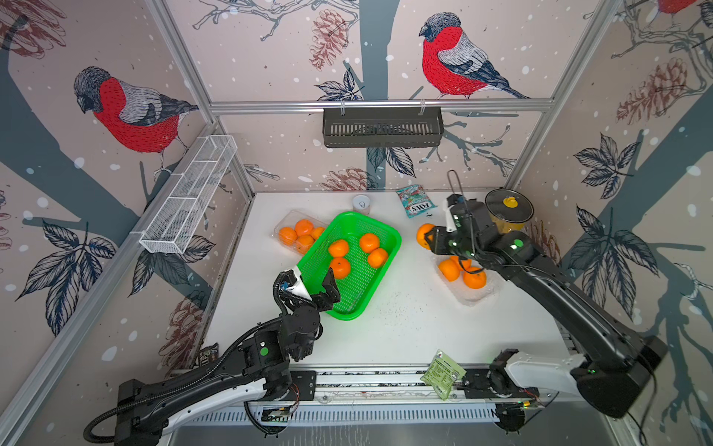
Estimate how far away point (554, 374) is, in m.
0.513
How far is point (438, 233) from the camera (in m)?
0.637
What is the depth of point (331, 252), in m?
0.980
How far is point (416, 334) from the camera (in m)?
0.842
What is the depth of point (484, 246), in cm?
52.2
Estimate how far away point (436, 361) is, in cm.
78.2
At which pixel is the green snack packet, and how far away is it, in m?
(443, 371), 0.762 m
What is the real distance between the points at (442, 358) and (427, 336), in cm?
7.1
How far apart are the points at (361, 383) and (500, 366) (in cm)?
36.9
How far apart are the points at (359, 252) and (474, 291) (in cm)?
42.6
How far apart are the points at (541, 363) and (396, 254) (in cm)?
48.1
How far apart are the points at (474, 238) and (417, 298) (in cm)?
45.9
